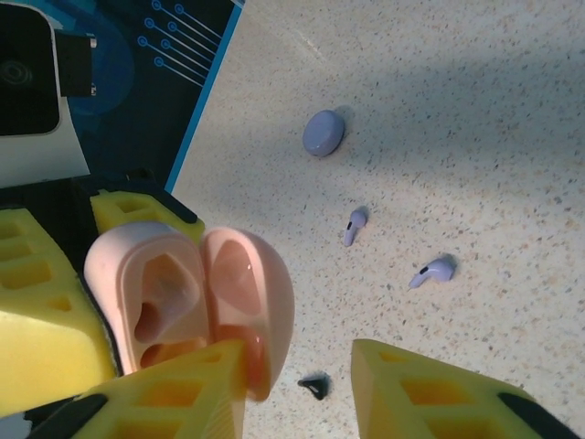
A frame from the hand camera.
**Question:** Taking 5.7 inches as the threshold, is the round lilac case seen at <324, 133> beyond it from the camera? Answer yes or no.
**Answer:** yes

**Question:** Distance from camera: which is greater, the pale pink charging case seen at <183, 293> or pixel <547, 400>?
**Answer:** pixel <547, 400>

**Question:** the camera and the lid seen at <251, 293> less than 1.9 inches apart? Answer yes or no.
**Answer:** no

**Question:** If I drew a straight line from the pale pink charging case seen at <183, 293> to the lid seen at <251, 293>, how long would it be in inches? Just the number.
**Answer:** 0.6

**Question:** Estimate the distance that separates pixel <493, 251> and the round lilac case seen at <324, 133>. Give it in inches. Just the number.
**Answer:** 7.7

